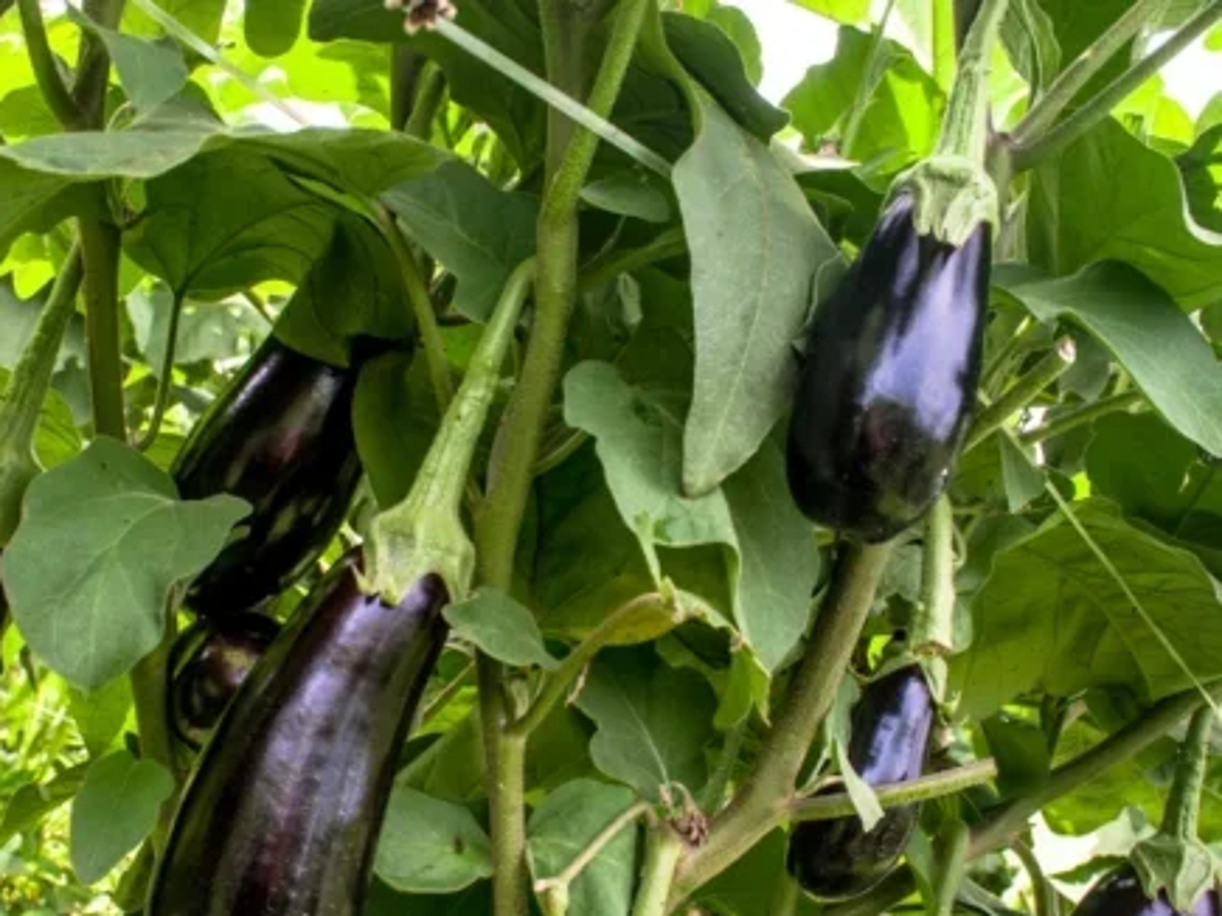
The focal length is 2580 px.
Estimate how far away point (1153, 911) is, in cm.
109.9
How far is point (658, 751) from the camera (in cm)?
106.2
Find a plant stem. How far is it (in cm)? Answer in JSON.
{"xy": [793, 717], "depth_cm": 102.2}
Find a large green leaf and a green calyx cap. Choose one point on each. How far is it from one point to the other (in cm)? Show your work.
Large green leaf: at (743, 293), depth ≈ 89.4 cm
Green calyx cap: at (950, 198), depth ≈ 90.5 cm
Difference across the image ≈ 8.2 cm
Depth difference = 90.5 − 89.4 = 1.1 cm
Straight-line distance = √(difference across the image² + depth difference²) = √(8.2² + 1.1²) = 8.3 cm
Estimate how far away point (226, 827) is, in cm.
91.4
